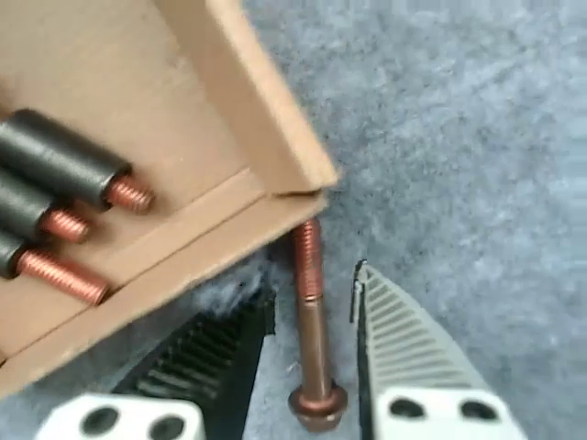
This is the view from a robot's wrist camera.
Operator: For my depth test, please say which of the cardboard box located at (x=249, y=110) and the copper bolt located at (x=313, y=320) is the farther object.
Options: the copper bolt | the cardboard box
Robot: the copper bolt
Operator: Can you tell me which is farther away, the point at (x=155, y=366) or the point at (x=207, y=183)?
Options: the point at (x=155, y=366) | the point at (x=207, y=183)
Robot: the point at (x=207, y=183)
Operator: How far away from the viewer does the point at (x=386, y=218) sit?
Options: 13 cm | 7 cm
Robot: 13 cm
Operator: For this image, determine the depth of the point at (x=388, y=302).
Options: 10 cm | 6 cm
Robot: 10 cm
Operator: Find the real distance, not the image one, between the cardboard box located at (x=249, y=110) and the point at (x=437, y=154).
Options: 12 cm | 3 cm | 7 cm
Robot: 7 cm
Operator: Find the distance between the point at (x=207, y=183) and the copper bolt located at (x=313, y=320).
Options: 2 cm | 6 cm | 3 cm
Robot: 6 cm
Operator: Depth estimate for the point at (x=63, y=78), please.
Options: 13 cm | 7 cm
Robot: 13 cm
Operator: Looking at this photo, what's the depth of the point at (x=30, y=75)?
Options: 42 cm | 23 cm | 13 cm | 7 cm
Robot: 13 cm
